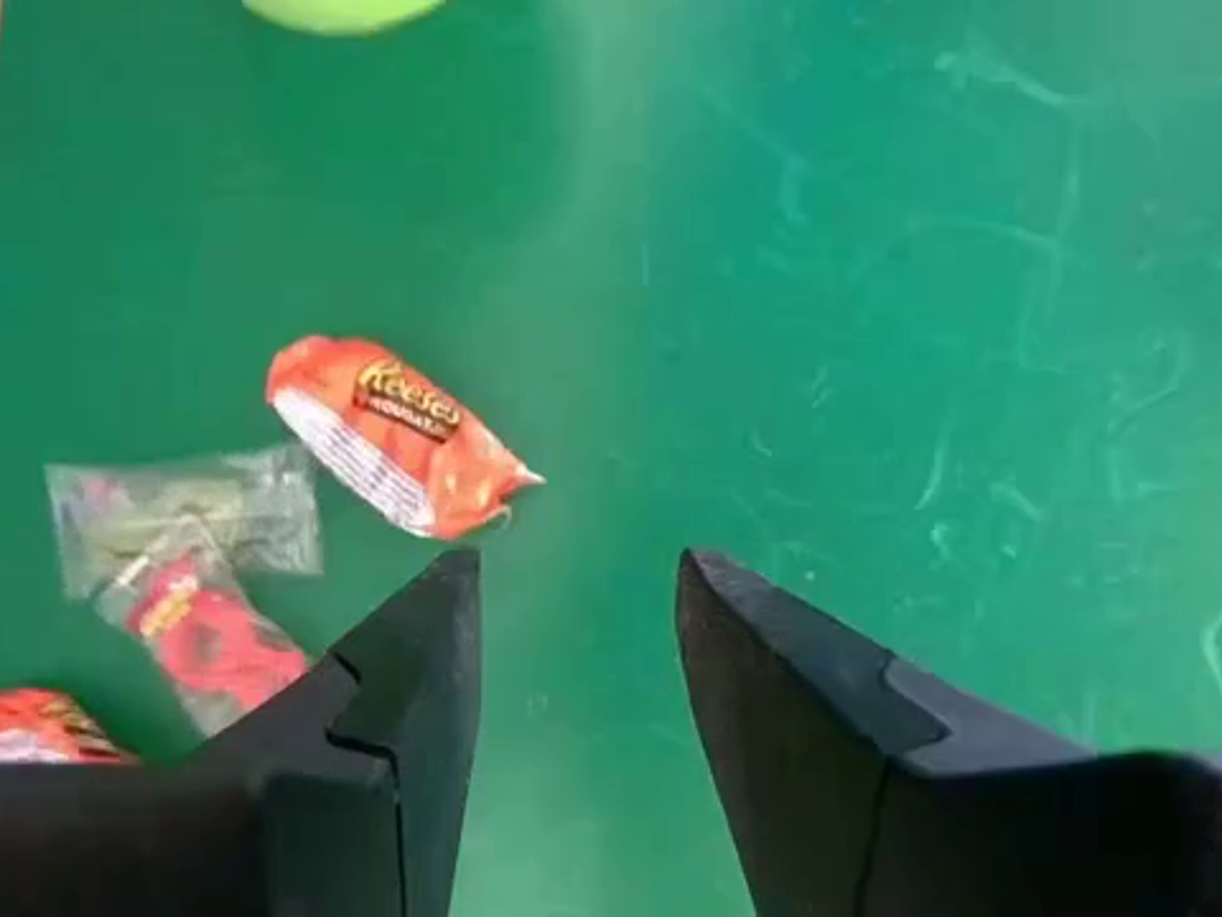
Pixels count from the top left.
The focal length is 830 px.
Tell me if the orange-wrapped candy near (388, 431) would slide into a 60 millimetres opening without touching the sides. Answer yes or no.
yes

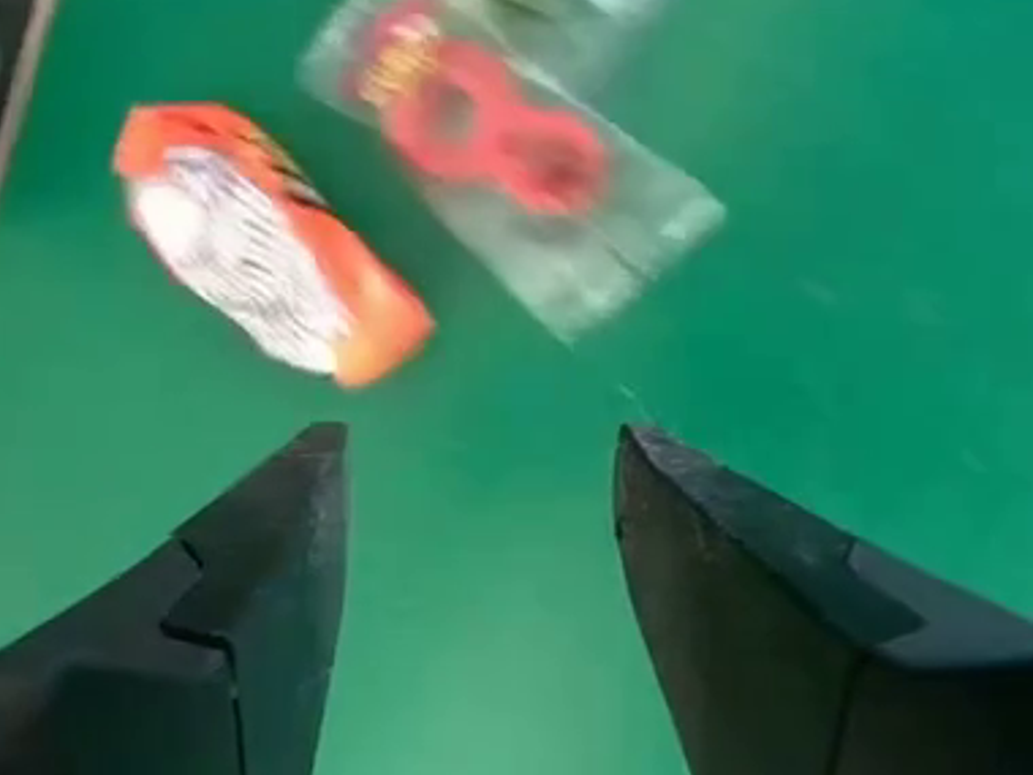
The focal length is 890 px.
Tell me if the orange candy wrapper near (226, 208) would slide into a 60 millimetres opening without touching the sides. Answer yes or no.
yes

